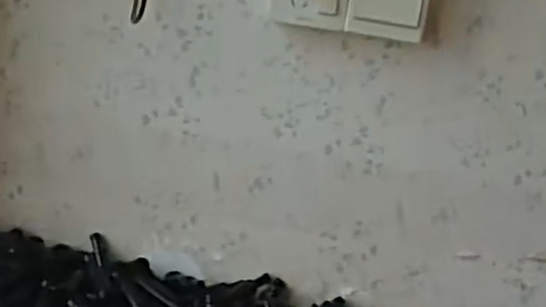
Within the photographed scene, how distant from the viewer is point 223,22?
81.9 centimetres

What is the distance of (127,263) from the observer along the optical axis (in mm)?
847

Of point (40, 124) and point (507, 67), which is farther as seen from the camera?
point (40, 124)

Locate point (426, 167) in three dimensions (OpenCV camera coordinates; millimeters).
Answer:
(182, 16, 829)

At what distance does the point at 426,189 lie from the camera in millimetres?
837

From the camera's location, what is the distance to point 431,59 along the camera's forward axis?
0.802 metres

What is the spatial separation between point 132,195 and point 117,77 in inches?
5.79

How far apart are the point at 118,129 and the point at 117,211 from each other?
0.103 meters

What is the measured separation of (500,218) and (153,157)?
0.425 m

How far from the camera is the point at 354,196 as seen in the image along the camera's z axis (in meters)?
0.844

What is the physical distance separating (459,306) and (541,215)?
149 mm

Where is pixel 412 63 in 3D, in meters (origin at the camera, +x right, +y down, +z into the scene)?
(0.161, -0.105, 0.803)

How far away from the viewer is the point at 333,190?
844 millimetres

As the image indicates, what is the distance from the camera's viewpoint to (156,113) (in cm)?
85.2

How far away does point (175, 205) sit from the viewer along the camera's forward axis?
0.871m

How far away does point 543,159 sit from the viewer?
0.809 meters

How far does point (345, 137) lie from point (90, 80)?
0.316 meters

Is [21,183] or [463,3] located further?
[21,183]

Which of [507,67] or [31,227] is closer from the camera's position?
[507,67]

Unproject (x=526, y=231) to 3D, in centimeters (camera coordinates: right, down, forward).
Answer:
(30.4, 9.3, 83.5)

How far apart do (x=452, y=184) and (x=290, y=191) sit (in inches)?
7.65
